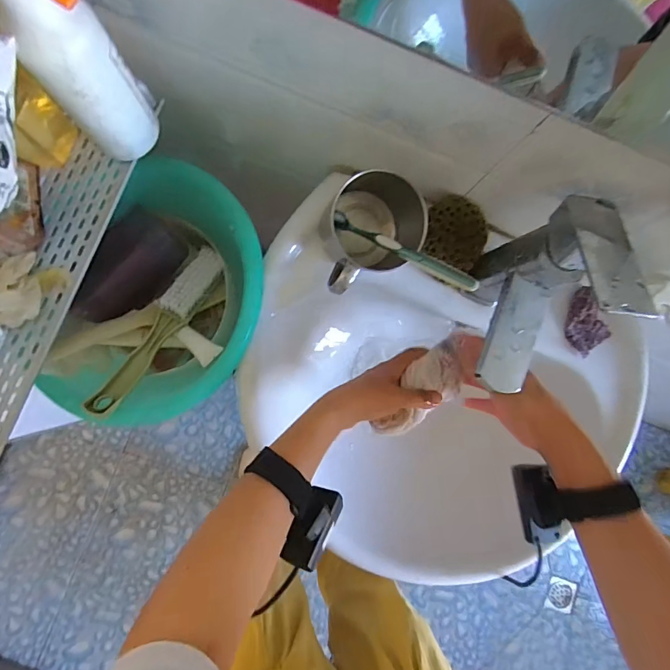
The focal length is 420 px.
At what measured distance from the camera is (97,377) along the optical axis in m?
0.497

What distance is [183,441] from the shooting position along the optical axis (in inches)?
45.56

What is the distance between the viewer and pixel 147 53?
0.394 metres

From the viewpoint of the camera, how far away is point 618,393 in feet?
1.664

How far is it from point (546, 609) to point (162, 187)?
4.991ft

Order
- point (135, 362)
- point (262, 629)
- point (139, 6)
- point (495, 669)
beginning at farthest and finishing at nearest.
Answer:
1. point (495, 669)
2. point (262, 629)
3. point (135, 362)
4. point (139, 6)

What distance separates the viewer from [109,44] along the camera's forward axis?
0.318m

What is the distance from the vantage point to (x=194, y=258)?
0.502 meters

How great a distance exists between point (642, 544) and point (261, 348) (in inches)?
14.64

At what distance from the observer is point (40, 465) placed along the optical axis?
1.093 meters

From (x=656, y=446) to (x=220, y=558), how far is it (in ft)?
5.024

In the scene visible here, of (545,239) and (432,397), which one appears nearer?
(545,239)

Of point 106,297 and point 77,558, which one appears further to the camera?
point 77,558

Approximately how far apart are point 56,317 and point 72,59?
0.730 ft

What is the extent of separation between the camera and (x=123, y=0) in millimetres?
344

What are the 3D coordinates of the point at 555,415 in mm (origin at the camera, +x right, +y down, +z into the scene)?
(195, 71, 367)

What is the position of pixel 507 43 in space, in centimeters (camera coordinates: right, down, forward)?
(20.7, -34.8, 49.7)

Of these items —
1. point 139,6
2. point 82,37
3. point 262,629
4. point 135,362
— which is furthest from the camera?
point 262,629

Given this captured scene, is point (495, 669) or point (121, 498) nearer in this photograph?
point (121, 498)

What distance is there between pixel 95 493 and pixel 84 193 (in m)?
0.976

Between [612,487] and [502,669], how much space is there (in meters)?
1.276

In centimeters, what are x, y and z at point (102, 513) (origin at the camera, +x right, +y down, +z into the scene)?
(-62.0, 47.7, 111.0)

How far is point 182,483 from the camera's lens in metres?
1.152
